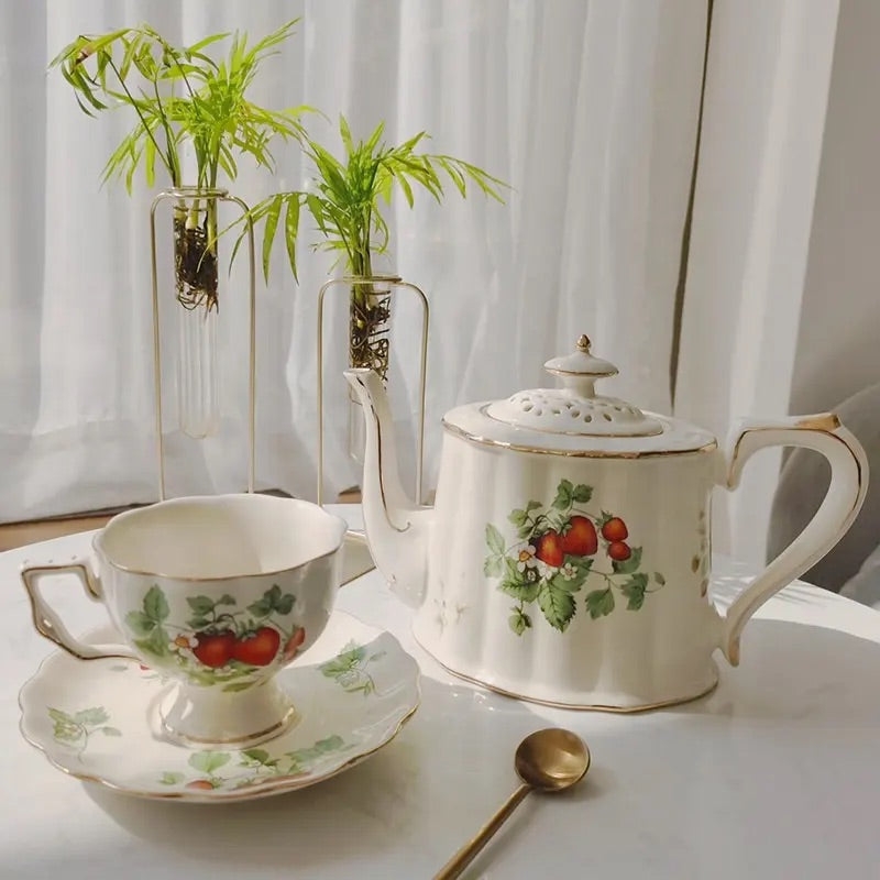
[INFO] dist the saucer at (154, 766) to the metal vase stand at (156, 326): 311 millimetres
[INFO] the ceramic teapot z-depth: 627 millimetres
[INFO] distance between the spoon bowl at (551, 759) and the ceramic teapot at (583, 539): 92 millimetres
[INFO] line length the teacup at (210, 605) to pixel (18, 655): 157 millimetres
